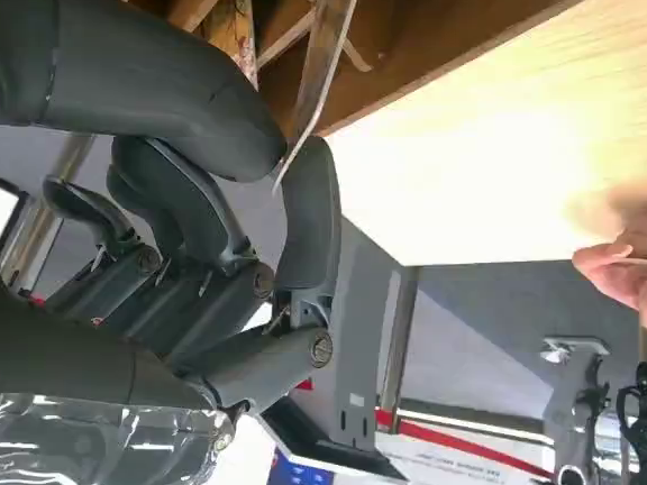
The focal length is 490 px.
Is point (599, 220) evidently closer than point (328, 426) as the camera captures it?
Yes

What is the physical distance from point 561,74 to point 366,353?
3.885ft

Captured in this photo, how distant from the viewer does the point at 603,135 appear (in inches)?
13.86

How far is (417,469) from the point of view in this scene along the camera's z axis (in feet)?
21.81

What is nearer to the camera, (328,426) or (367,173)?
(367,173)

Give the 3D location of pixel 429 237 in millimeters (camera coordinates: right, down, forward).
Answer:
(118, -6, 557)

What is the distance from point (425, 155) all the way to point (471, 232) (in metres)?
0.15

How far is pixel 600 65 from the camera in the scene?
11.65 inches

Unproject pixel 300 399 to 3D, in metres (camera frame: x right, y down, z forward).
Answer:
(-0.064, 0.421, 1.298)

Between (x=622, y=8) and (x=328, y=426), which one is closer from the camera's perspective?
(x=622, y=8)

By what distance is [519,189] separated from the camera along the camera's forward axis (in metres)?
0.44

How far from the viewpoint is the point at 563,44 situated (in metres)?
0.29

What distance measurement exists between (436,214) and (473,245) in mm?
73

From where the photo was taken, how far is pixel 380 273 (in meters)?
1.53

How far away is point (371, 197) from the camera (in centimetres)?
50.5

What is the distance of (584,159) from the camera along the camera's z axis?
38.2cm

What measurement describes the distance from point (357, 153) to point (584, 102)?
0.18 metres
